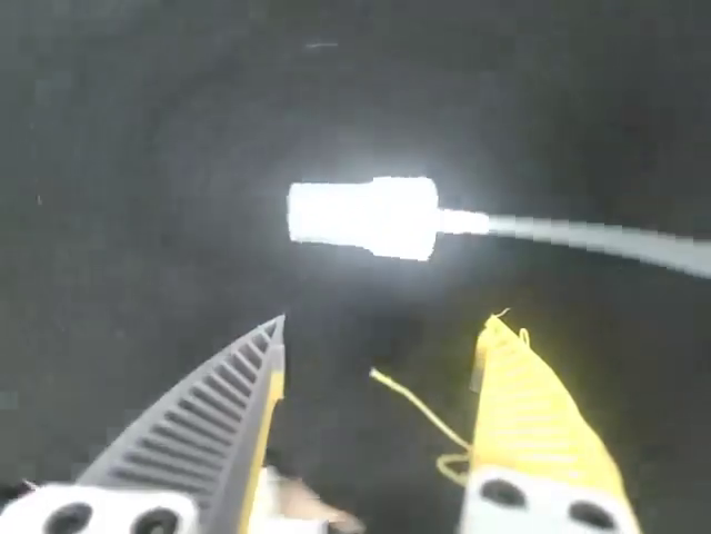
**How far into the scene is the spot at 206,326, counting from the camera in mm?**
178mm.

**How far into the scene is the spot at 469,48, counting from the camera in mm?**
143mm.

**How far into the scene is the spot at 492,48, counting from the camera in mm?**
143mm.

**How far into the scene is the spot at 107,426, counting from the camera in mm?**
195mm.

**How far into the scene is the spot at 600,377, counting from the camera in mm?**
193mm.

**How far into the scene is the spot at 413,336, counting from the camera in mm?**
182mm.

